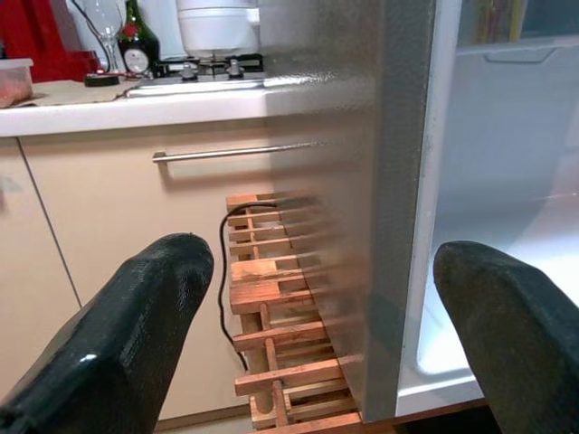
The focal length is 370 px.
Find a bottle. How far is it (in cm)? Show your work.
Pixel: (139, 45)
Edges: (118, 37), (156, 37)
Span in pixels = 156 − 118 = 38 px
Physical span ≈ 8.5 cm
Depth = focal length × physical span ÷ span in pixels = 370 × 8.5 ÷ 38 = 82.8 cm
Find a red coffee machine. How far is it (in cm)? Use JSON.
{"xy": [37, 27], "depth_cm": 81.6}
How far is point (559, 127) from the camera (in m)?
0.431
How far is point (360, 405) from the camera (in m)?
0.252
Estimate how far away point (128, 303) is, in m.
0.064
